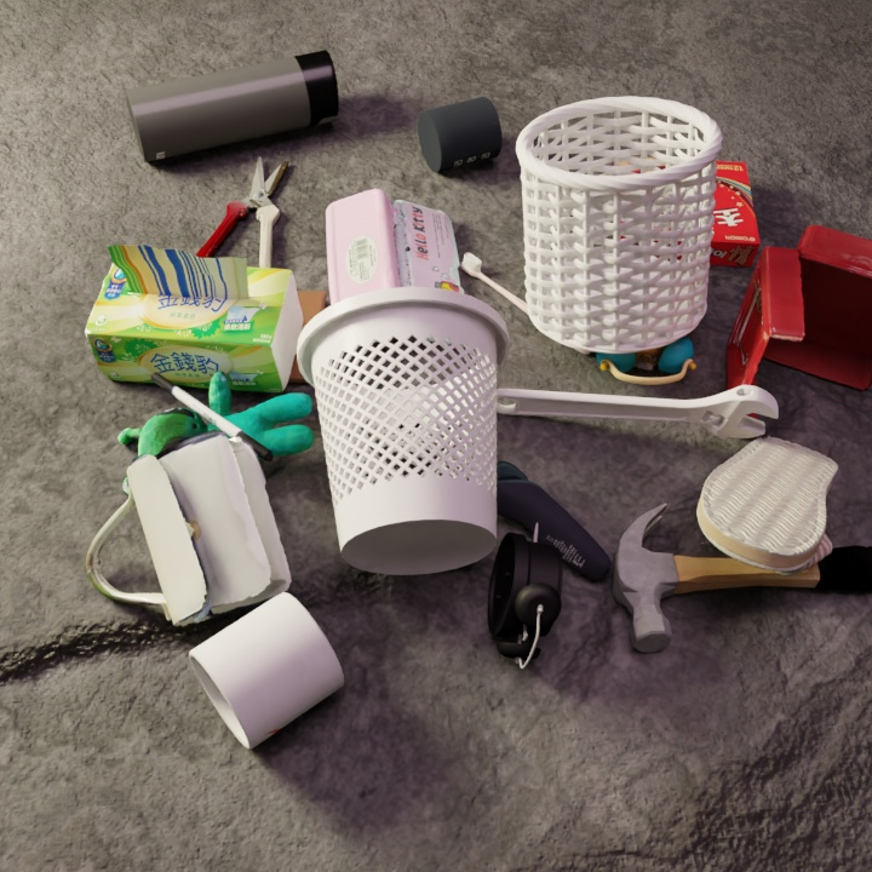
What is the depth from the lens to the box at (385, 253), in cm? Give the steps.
Opposite edges: (326, 246), (457, 246)
Actual span across the view: about 13.9 cm
Apparent span = 457 - 326 = 131 px
Focal length: about 1110 px
Depth = focal length * actual span / apparent span = 1110 * 13.9 / 131 = 117.8 cm
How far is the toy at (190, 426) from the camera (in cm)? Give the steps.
Opposite edges: (122, 429), (303, 451)
Actual span across the view: about 17.1 cm
Apparent span = sqrt((303 - 122)^2 + (451 - 429)^2) = 182 px
Depth = focal length * actual span / apparent span = 1110 * 17.1 / 182 = 104.3 cm
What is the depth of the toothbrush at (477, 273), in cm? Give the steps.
Opposite edges: (464, 254), (583, 354)
Actual span across the view: about 16.5 cm
Apparent span = sqrt((583 - 464)^2 + (354 - 254)^2) = 155 px
Depth = focal length * actual span / apparent span = 1110 * 16.5 / 155 = 118.2 cm
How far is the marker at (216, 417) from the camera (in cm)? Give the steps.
Opposite edges: (152, 374), (271, 459)
Actual span across the view: about 13.4 cm
Apparent span = sqrt((271 - 152)^2 + (459 - 374)^2) = 146 px
Depth = focal length * actual span / apparent span = 1110 * 13.4 / 146 = 101.9 cm
